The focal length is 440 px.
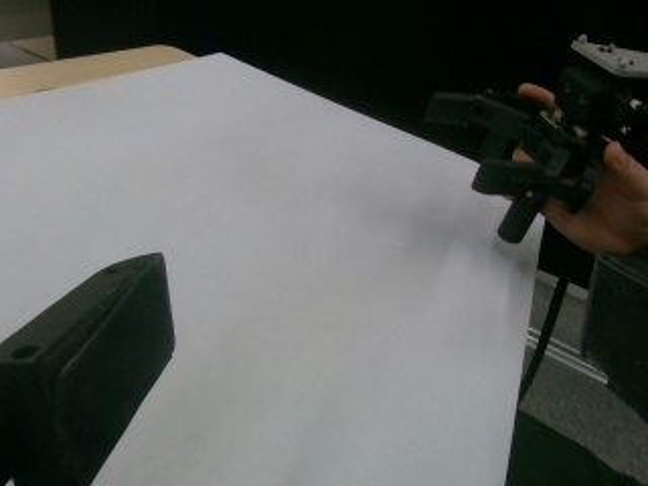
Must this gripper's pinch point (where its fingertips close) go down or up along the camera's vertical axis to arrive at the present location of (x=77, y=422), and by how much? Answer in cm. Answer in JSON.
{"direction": "down", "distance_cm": 1.9}

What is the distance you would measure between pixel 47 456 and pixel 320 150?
0.45 metres

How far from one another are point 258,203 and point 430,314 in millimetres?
170

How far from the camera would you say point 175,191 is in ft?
1.20

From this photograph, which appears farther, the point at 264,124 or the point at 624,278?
the point at 264,124

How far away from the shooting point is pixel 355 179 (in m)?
0.46

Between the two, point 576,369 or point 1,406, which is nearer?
point 1,406

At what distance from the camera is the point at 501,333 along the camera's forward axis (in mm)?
330

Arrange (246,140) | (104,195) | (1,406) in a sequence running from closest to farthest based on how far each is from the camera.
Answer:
(1,406) → (104,195) → (246,140)

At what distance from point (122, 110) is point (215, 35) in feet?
2.33

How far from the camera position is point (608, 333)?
0.270 ft

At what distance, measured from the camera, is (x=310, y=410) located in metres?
0.24

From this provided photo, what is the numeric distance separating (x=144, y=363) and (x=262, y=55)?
104.6 centimetres

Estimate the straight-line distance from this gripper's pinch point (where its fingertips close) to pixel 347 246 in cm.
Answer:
25.2

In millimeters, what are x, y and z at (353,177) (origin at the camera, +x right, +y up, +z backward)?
(31, 68, -457)

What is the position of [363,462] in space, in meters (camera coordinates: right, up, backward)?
(0.020, -0.114, -0.226)

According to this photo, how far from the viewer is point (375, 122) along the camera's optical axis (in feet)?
1.92

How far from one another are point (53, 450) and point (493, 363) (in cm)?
29.3

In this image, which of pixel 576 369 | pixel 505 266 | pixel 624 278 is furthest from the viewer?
pixel 576 369

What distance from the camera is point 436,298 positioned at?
341 millimetres

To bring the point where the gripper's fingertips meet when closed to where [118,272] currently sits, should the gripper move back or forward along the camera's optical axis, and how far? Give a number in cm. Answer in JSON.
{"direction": "back", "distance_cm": 3.0}

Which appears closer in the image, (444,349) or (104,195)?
(444,349)

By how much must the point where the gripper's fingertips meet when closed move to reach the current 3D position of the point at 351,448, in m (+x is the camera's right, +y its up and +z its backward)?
(0.003, -0.101, -0.117)

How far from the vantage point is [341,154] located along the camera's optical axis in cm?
49.0

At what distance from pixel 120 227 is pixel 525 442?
397 mm

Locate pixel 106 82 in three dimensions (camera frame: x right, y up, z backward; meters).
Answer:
(-0.241, 0.179, -0.489)

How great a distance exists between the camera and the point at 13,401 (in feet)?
0.19
